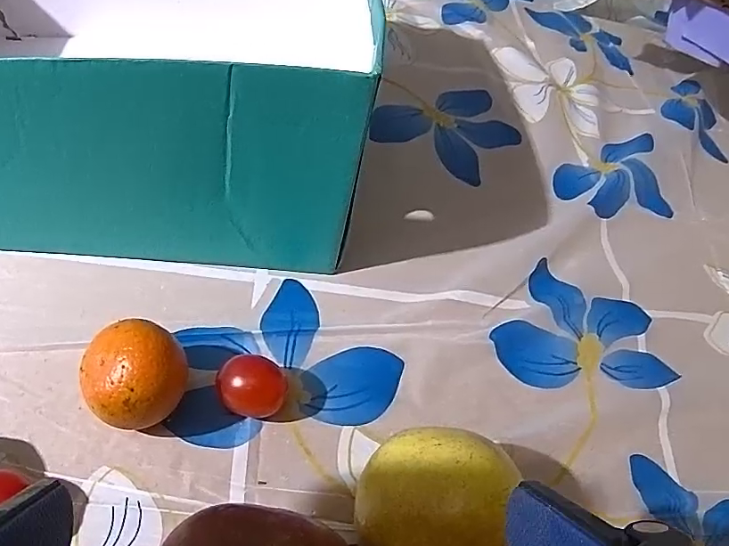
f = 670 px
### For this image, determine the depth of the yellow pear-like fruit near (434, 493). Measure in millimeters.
Approximately 205 millimeters

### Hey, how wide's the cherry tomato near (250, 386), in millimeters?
Approximately 27 millimeters

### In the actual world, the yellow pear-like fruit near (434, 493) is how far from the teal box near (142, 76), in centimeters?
Approximately 17.5 centimeters

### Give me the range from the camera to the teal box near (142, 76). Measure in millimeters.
Approximately 223 millimeters

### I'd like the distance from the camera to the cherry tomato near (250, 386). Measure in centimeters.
Approximately 25.3 centimeters

